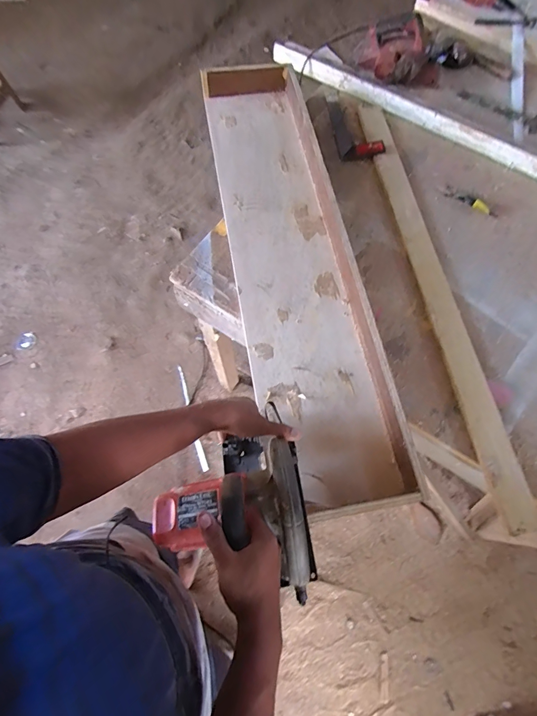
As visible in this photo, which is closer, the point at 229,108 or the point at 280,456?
the point at 280,456

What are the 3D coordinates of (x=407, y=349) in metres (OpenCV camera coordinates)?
(0.307, -0.019, 0.828)

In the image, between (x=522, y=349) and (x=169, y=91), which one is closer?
(x=522, y=349)

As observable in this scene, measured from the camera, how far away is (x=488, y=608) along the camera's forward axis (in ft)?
4.035

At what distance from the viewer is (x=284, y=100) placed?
3.555ft

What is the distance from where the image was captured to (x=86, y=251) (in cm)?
174.9

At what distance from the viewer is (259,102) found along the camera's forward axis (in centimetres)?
108.4

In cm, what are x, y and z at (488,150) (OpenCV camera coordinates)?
(62.3, -58.5, 105.6)

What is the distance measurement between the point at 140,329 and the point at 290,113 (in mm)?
1038

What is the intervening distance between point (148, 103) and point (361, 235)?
1866 mm

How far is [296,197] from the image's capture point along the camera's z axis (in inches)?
37.44

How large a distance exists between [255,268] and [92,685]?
30.13 inches

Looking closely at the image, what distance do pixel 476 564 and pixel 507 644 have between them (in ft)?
0.807

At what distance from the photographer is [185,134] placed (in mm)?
2043

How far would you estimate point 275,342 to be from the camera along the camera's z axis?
810 millimetres

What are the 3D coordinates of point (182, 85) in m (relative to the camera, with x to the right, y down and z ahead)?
(-0.492, -1.556, 2.135)

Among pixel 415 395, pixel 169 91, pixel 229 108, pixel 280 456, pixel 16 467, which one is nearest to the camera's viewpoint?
pixel 16 467

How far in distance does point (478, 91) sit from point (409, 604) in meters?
1.646

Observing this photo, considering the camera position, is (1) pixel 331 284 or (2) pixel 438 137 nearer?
(1) pixel 331 284

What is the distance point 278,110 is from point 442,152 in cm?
48.3

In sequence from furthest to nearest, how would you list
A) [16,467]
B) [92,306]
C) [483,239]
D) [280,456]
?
1. [92,306]
2. [483,239]
3. [280,456]
4. [16,467]

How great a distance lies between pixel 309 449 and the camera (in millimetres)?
718

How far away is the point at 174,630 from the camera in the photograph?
40.5cm
